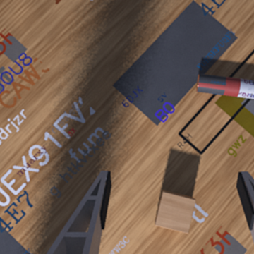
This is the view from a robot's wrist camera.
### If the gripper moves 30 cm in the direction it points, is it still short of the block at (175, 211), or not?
no

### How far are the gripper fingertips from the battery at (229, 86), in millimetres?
228

